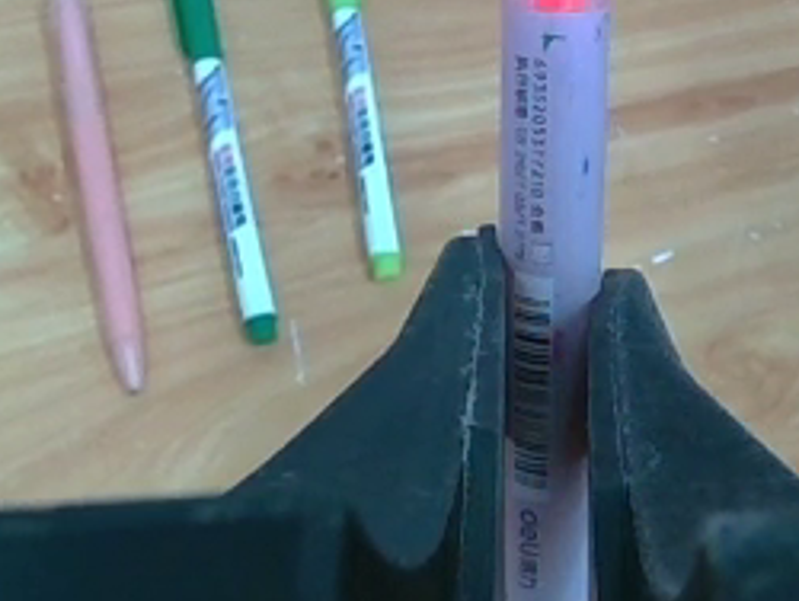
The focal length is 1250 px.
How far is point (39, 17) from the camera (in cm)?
42.5
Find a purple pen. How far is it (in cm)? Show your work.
Pixel: (557, 1)
Edges: (503, 189), (602, 191)
Apparent span = sqrt((602 - 503)^2 + (191 - 189)^2) = 99 px
Real span: about 1.0 cm
Depth = focal length * real span / apparent span = 1250 * 1.0 / 99 = 12.6 cm
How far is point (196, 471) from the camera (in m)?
0.375
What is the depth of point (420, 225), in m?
0.428
